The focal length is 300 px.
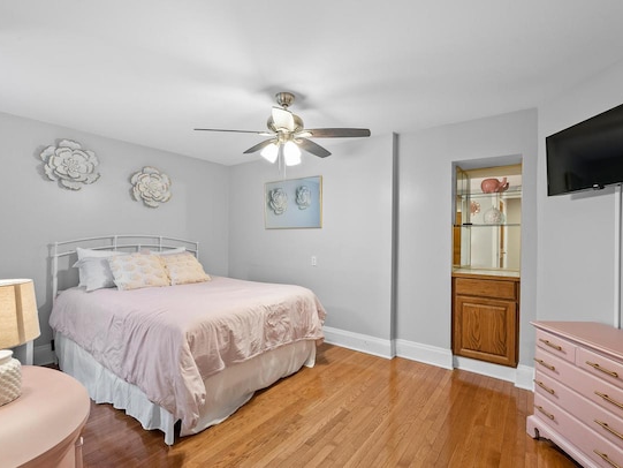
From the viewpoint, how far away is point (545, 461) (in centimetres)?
168

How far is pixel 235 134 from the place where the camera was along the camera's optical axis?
3435mm

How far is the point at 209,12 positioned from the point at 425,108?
1.87 m

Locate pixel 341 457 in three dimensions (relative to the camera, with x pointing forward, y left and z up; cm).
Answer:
(180, -19, -133)

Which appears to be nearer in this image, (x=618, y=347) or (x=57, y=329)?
(x=618, y=347)

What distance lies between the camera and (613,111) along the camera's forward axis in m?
1.68

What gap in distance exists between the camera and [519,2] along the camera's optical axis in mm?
1389

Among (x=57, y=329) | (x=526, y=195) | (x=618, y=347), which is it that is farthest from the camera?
(x=57, y=329)

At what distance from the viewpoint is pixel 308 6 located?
1.50 metres

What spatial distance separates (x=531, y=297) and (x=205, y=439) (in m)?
2.75

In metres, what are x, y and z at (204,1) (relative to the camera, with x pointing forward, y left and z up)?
(1.50, 0.51, 1.12)

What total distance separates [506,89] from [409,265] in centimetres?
182

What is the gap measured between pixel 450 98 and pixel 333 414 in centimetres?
264

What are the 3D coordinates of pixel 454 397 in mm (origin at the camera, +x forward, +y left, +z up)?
(2413, -1184, -1343)

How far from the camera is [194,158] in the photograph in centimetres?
448

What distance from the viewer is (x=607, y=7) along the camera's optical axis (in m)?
1.38

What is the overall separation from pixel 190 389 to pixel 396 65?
2.41 m

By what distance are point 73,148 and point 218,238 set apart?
2.03 meters

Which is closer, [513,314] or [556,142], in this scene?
[556,142]

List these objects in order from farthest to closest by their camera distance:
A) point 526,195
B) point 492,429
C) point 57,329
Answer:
point 57,329, point 526,195, point 492,429

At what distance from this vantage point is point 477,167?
316 centimetres

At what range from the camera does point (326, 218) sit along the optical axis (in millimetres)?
3783

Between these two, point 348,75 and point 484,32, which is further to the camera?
point 348,75
